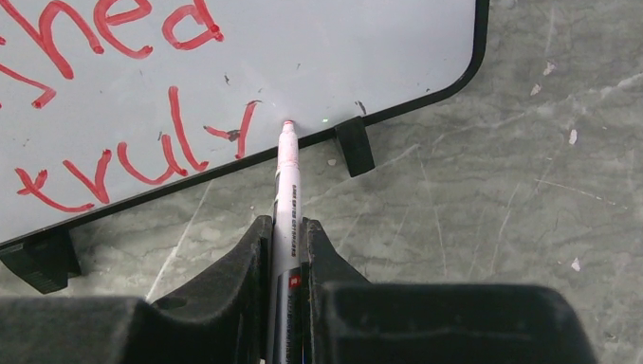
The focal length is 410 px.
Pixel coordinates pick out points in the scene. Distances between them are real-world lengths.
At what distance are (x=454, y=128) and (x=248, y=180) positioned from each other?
0.374 feet

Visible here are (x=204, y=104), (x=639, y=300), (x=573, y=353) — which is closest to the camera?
(x=573, y=353)

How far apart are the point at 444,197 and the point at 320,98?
0.289 ft

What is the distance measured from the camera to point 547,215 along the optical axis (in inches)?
8.52

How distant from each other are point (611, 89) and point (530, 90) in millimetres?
44

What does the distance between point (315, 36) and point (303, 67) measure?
1.3cm

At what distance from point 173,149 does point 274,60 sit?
0.06 m

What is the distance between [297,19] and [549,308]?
0.459 ft

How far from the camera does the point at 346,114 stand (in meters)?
0.19

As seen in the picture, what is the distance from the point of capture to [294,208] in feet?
0.47

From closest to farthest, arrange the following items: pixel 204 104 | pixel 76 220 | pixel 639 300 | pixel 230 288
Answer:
pixel 230 288 → pixel 204 104 → pixel 76 220 → pixel 639 300

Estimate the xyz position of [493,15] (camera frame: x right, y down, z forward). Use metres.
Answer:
(0.098, -0.095, 0.235)

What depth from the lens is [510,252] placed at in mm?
213

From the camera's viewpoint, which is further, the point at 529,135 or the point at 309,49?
the point at 529,135

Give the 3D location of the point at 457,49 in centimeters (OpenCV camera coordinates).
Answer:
(5.8, -5.7, 17.8)

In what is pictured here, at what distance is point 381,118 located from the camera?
7.56 inches

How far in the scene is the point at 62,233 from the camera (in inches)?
7.93

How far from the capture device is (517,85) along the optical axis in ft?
0.75

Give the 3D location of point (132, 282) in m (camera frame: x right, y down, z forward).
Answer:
(-0.098, 0.052, 0.209)

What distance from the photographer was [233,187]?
0.22 meters

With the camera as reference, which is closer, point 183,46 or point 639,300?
point 183,46

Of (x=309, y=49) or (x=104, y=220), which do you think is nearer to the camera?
(x=309, y=49)

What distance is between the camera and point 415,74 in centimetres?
18.1
